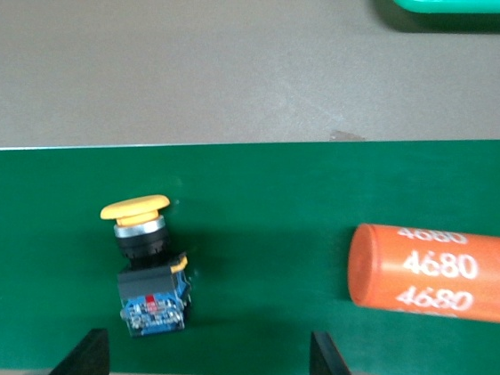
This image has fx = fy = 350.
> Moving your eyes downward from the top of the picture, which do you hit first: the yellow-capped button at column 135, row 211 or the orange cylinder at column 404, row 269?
The yellow-capped button.
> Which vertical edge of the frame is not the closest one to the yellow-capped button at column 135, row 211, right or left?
Right.
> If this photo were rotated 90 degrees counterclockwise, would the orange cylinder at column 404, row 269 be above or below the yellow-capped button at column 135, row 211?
Above.
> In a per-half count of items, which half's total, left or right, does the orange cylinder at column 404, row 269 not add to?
Left.
